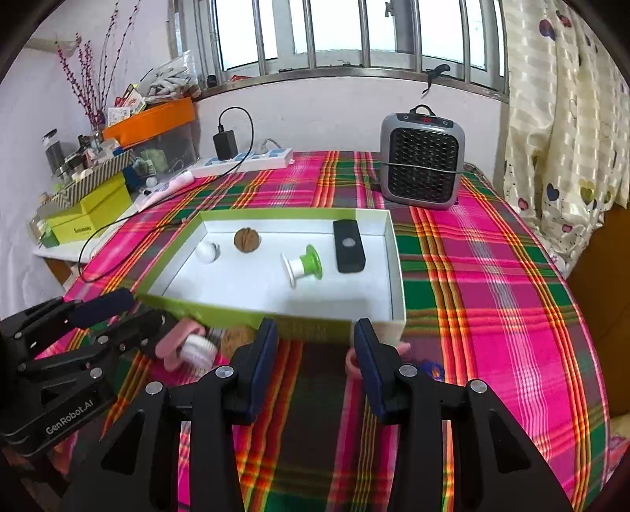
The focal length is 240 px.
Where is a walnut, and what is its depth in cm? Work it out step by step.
Position in the image: (246, 239)
Endpoints: (234, 240), (260, 240)
Apparent size = 260 - 234 = 26 px
True size ≈ 3.0 cm
Depth = focal length * true size / apparent size = 240 * 3.0 / 26 = 27.7 cm
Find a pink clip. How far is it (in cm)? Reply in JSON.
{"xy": [167, 347], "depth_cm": 15.9}
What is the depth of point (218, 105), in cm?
56.3
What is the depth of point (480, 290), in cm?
20.2
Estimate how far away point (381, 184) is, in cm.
32.2
